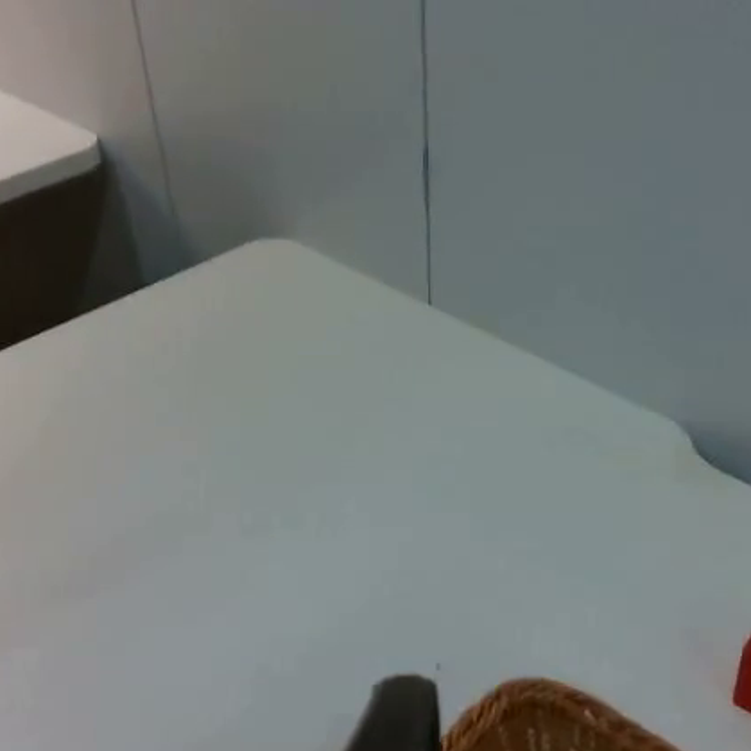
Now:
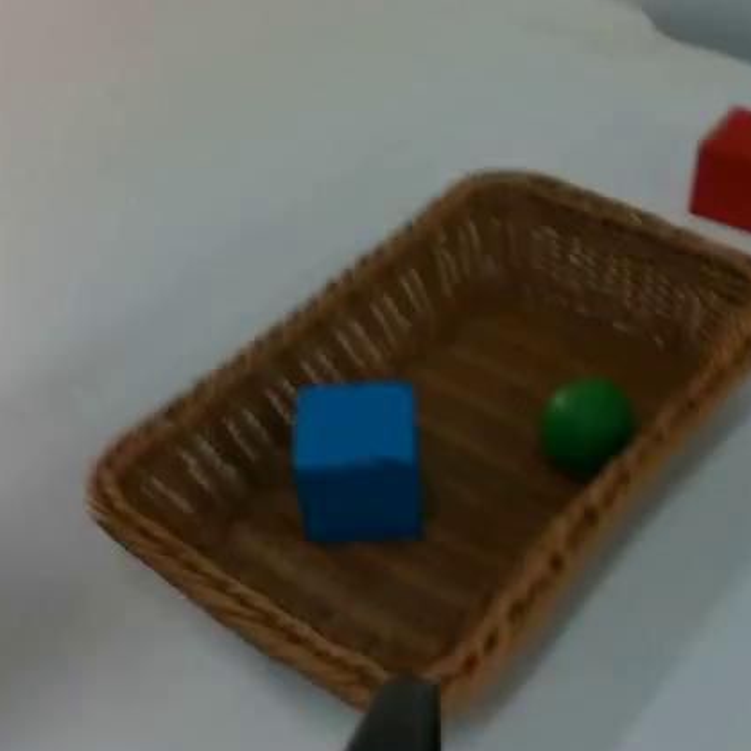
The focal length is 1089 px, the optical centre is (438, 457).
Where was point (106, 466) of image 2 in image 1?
out of view
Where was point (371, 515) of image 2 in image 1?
out of view
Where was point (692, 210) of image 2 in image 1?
[737, 703]
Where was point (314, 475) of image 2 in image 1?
out of view
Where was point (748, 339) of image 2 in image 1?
out of view
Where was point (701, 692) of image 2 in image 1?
out of view
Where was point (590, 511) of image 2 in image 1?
out of view
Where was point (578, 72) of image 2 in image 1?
[622, 503]
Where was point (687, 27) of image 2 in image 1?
[732, 453]
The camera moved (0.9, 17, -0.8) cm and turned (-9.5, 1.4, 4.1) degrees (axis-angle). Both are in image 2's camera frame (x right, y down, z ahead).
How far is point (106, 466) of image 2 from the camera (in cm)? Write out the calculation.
Match in image 1: out of view, so can't triangulate
Depth ≈ 45.3 cm
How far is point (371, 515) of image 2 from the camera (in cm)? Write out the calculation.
Match in image 1: out of view, so can't triangulate
Depth ≈ 46.2 cm
